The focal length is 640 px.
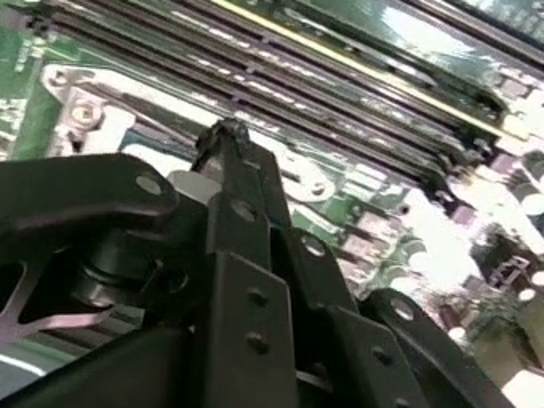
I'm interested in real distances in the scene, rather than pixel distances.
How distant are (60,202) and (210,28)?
0.108 m

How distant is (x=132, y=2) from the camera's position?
184 mm

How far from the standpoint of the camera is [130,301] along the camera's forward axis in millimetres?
112

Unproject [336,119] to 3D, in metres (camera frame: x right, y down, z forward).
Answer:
(0.020, -0.027, 0.207)

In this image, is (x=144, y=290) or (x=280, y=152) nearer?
(x=144, y=290)

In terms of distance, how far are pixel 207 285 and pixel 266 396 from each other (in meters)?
0.023

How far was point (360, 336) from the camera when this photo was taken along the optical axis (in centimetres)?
10.1

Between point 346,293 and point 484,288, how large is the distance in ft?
0.481

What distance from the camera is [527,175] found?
0.743 feet

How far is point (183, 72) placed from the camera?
0.635ft

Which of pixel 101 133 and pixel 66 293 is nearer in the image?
pixel 66 293

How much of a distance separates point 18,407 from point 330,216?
172 mm

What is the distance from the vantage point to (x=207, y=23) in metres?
0.187

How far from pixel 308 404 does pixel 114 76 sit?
13.6 centimetres

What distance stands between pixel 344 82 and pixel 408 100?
0.022 m

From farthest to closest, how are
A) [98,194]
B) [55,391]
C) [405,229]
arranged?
[405,229] > [98,194] > [55,391]

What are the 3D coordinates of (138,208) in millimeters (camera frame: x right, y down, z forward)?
(-23, 1, 107)

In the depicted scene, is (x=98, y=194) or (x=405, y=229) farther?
(x=405, y=229)

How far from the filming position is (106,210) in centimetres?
10.2

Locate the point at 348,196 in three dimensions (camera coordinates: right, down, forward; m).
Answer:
(0.026, -0.003, 0.226)

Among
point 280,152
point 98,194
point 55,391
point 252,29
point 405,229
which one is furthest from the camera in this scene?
point 405,229

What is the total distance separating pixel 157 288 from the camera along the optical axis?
11.2 cm

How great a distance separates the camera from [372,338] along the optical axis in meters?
0.102
